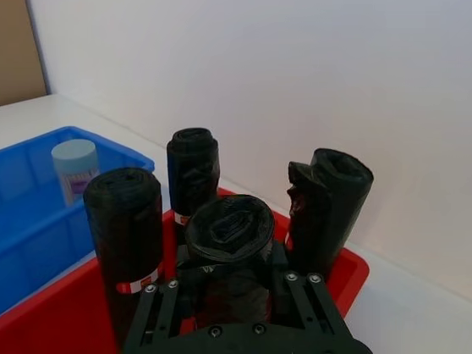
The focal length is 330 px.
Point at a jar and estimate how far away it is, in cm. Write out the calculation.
Position in the image: (74, 166)
Edges: (58, 176), (98, 163)
Size in pixels = sqrt((98 - 58)^2 + (176 - 163)^2) = 42 px
Actual size ≈ 4.7 cm
Distance = focal length * actual size / size in pixels = 330 * 4.7 / 42 = 36.9 cm
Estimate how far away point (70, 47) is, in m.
0.660
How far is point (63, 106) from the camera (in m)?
0.719
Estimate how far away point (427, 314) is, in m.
0.310
